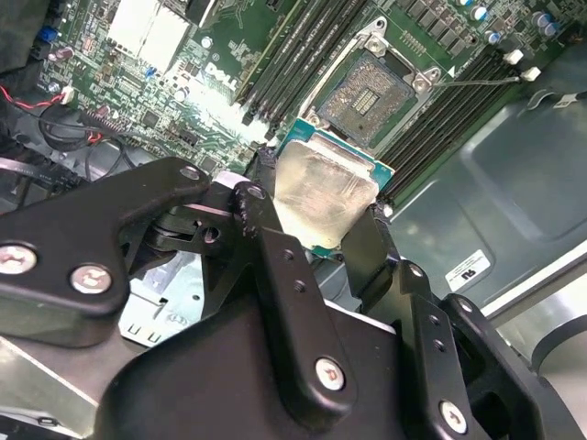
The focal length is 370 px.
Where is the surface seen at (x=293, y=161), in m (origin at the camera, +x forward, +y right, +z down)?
(0.139, 0.001, -0.021)

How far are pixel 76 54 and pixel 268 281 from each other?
0.282m

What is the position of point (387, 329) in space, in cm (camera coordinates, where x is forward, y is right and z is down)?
(9.3, 2.4, 2.8)

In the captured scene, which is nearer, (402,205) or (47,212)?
(47,212)

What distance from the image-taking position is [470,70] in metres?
0.266

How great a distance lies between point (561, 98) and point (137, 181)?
280mm

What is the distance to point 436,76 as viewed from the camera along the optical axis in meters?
0.272

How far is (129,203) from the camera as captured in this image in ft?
0.266

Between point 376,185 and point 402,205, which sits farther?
point 402,205

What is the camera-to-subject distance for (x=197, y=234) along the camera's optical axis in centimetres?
10.4

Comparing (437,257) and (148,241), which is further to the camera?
(437,257)

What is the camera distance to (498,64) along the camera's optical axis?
0.262 meters

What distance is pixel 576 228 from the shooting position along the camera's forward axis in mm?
190

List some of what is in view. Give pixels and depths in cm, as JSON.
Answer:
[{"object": "silvery square cpu", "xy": [326, 191], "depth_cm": 14.5}]

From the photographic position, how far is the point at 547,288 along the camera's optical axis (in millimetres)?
190

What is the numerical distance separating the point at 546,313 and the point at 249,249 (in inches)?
14.24

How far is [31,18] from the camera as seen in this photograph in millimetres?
223

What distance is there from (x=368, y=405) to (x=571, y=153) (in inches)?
9.01
